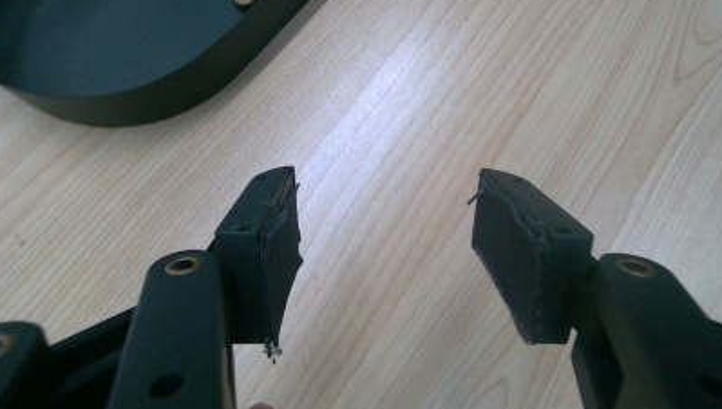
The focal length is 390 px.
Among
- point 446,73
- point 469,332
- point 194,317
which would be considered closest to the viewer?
point 194,317

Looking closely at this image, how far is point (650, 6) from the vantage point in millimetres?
217

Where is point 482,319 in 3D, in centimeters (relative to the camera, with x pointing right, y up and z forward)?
(5.4, -5.1, 17.5)

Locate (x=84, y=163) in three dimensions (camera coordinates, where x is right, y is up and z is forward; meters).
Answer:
(-0.133, 0.020, 0.187)

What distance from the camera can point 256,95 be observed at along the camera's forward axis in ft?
0.65

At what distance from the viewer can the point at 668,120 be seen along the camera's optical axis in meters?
0.20

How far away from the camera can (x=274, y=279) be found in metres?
0.08

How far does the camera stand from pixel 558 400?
0.17 m

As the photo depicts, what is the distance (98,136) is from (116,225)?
0.153ft

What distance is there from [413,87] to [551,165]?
79mm

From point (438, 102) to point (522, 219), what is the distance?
127 mm

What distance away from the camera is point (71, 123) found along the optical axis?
0.627 feet

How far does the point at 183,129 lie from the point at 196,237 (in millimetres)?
55

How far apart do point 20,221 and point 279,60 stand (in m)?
0.14

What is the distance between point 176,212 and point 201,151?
1.26 inches

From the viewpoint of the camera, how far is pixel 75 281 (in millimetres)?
173

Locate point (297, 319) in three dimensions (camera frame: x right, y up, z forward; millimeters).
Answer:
(-28, -51, 173)

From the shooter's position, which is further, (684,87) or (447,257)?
(684,87)

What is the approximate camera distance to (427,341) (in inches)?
6.78

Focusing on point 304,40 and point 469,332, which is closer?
point 469,332

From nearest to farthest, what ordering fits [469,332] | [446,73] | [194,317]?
1. [194,317]
2. [469,332]
3. [446,73]

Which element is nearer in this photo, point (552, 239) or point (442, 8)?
point (552, 239)

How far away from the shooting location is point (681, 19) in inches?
8.48
